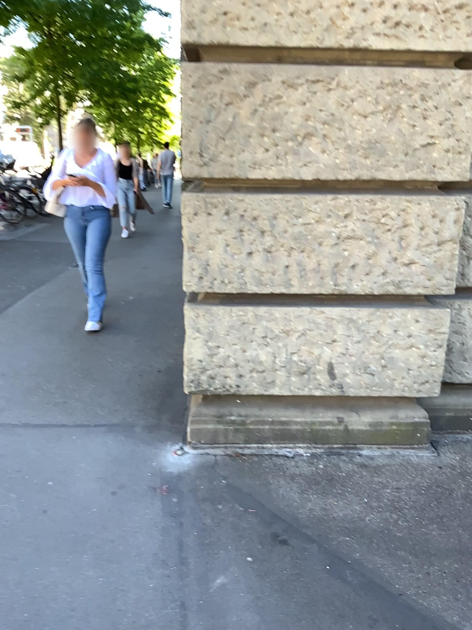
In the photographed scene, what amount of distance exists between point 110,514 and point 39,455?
1.99 ft

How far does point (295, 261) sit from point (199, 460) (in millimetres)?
1044

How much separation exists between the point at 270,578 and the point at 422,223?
62.1 inches

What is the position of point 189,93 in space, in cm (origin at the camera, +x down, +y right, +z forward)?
(-89, -19, 214)

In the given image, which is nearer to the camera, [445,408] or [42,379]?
[445,408]

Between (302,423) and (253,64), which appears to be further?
(302,423)

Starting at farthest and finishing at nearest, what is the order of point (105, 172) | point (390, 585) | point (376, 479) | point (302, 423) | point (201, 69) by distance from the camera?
point (105, 172) → point (302, 423) → point (376, 479) → point (201, 69) → point (390, 585)

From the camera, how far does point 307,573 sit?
6.05 feet

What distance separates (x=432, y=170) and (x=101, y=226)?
2867mm

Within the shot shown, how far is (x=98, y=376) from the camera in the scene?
135 inches

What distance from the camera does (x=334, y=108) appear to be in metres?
2.19

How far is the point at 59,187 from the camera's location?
436 centimetres

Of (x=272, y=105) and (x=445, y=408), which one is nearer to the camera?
(x=272, y=105)

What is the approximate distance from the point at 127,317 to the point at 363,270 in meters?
2.72

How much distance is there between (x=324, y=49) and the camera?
84.0 inches

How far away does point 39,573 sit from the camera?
1.82 m

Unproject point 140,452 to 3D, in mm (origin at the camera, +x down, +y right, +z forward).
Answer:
(679, -471, 2564)

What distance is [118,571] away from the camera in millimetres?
1834

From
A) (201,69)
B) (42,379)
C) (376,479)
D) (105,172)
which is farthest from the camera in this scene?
(105,172)

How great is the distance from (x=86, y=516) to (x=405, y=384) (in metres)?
1.56

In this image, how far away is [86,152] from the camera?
4.25m

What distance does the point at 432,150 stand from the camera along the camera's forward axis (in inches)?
88.3

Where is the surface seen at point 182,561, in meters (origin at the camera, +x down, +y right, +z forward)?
(0.89, -0.20, 1.89)
